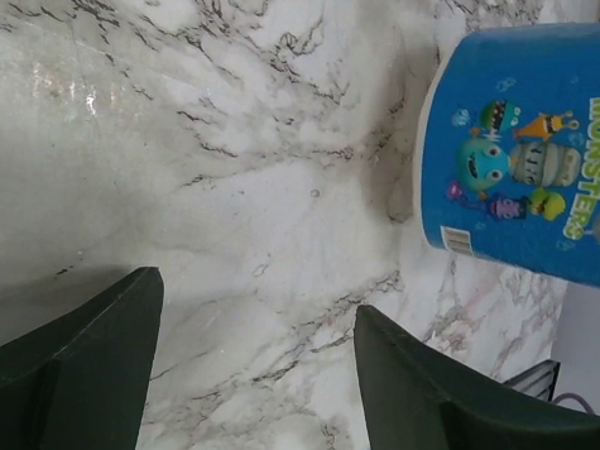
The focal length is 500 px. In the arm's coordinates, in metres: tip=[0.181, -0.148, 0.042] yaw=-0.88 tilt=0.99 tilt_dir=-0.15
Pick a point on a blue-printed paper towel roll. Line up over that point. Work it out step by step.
Blue-printed paper towel roll: pixel (543, 166)
Spot straight below the gripper: (180, 291)
Offset right in the picture ≈ 0.108 m
Offset up in the picture ≈ 0.039 m
Picture right, in the arm's axes = (cos(yaw), sin(yaw)) = (cos(-0.88), sin(-0.88)) = (0.637, -0.771)
Picture up, in the arm's axes = (-sin(yaw), cos(yaw)) = (0.771, 0.637)
Move = offset right × picture right + offset up × picture up = 0.108 × (0.637, -0.771) + 0.039 × (0.771, 0.637) = (0.099, -0.058) m
Target = tip + move = (0.181, -0.148) + (0.099, -0.058) = (0.280, -0.206) m
Distance to move = √(0.099² + (-0.058)²) = 0.115 m
Lined up already (within 0.02 m)? 0.115 ≥ 0.02, so no
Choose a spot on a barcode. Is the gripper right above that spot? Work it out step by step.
Barcode: pixel (456, 242)
Spot straight below the gripper: (180, 291)
Offset right in the picture ≈ 0.122 m
Offset up in the picture ≈ 0.002 m
Picture right, in the arm's axes = (cos(yaw), sin(yaw)) = (cos(-0.88), sin(-0.88)) = (0.637, -0.771)
Picture up, in the arm's axes = (-sin(yaw), cos(yaw)) = (0.771, 0.637)
Move = offset right × picture right + offset up × picture up = 0.122 × (0.637, -0.771) + 0.002 × (0.771, 0.637) = (0.079, -0.093) m
Target = tip + move = (0.181, -0.148) + (0.079, -0.093) = (0.260, -0.241) m
Distance to move = √(0.079² + (-0.093)²) = 0.122 m
Lined up (within 0.02 m)? 0.122 ≥ 0.02, so no
